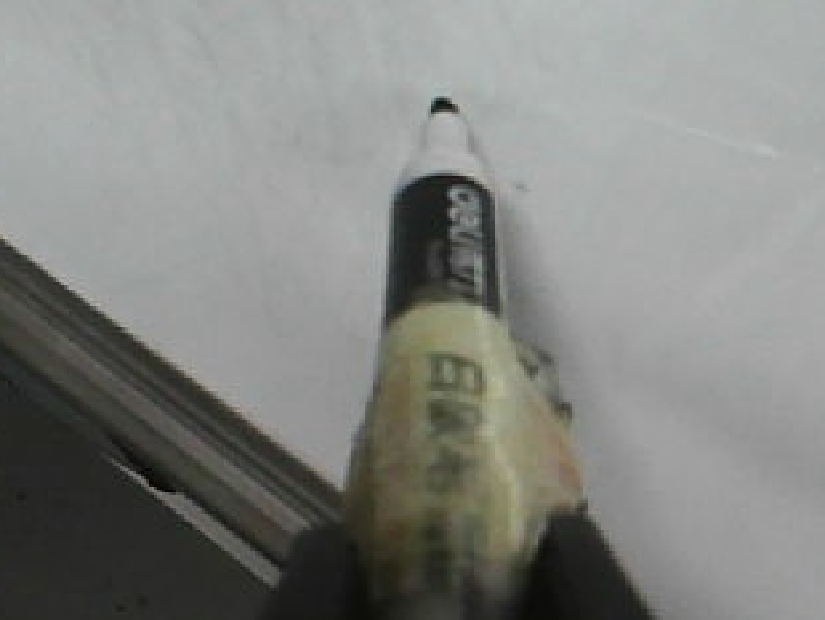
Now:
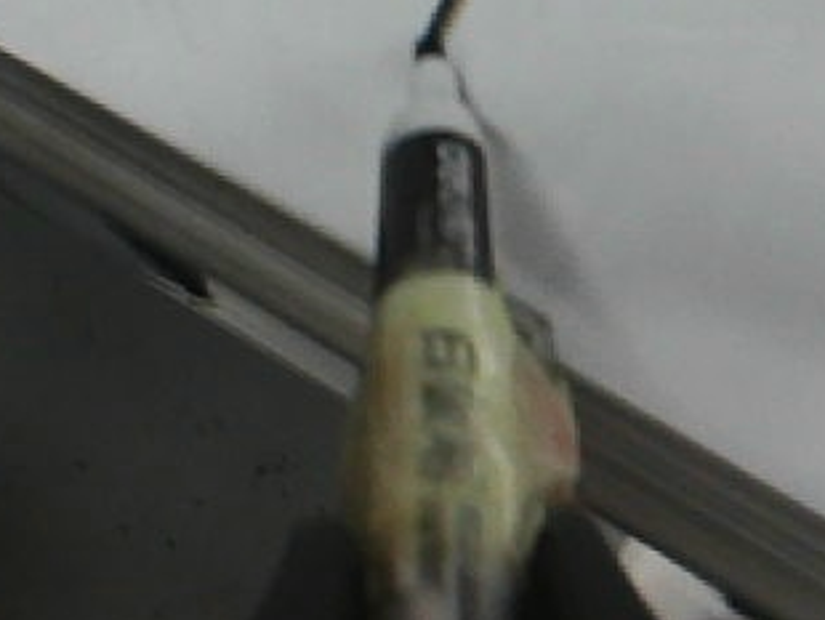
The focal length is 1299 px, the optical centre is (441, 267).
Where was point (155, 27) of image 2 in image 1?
[245, 298]
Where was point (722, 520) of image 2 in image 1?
out of view
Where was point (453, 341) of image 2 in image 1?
moved
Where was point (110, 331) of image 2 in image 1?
[43, 495]
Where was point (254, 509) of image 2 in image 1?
out of view
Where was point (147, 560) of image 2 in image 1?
out of view
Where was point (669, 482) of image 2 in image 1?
out of view
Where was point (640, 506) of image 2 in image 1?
out of view
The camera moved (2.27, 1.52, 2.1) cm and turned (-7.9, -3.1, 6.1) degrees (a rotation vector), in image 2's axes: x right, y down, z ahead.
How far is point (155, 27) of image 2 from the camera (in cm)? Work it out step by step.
Match in image 1: (245, 298)
Lens distortion: small
With the camera's turn undone = (245, 298) rotated by (7.9, 3.1, -6.1) degrees = (310, 136)
Parallax in x = 310 - 155 = 155 px
Pixels from centre = 310 - 441 = -131 px
Depth = (focal length * move right - pixels from centre * move ahead) / parallax = (1299 * 2.27 - (-131) * 2.1) / 155 = (2948.73 - (-275.1)) / 155 = 3223.83 / 155 = 20.8 cm
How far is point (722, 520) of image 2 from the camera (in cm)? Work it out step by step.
Match in image 1: out of view, so can't triangulate
Estimated depth: about 19.3 cm
